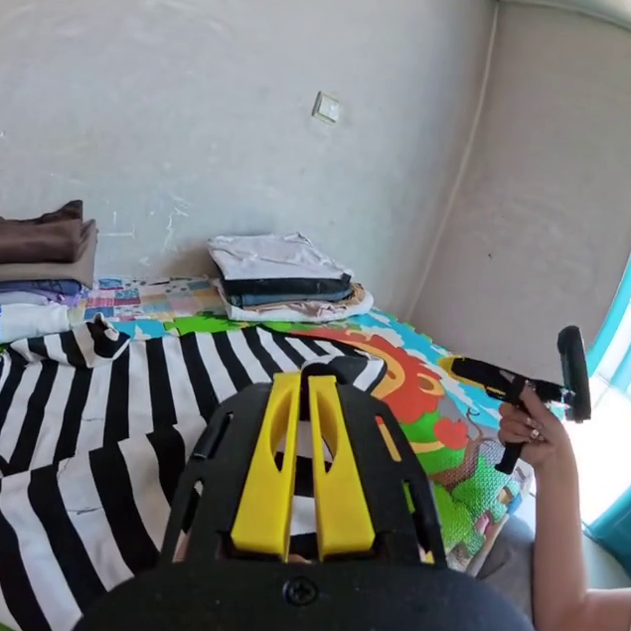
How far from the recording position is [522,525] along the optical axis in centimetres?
29.6

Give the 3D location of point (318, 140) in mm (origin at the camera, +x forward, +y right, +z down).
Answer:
(1059, 15, -726)

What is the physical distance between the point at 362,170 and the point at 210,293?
901 millimetres

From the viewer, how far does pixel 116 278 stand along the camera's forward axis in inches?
33.29

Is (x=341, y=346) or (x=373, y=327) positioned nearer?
(x=341, y=346)

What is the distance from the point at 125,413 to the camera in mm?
343

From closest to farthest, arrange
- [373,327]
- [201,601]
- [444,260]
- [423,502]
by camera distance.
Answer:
[201,601] < [423,502] < [373,327] < [444,260]

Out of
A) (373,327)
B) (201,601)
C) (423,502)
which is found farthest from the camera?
(373,327)

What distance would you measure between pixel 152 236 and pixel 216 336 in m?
0.54

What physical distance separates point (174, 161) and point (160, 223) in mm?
214

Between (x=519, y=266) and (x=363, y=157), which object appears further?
(x=519, y=266)

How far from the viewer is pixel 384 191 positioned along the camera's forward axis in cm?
138.1

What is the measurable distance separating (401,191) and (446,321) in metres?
0.92

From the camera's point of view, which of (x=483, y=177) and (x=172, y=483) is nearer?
(x=172, y=483)

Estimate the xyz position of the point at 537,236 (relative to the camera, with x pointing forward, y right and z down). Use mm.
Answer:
(1343, 1293, -528)

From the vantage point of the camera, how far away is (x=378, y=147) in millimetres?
1234

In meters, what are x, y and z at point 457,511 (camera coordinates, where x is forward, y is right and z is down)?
(0.305, 0.210, 0.270)

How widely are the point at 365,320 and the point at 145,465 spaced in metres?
0.83

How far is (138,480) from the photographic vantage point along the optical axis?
0.23 metres

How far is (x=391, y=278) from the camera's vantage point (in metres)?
1.75

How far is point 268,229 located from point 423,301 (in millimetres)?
1309

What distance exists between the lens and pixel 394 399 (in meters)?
0.54

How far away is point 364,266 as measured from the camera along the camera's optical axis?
154.9 cm
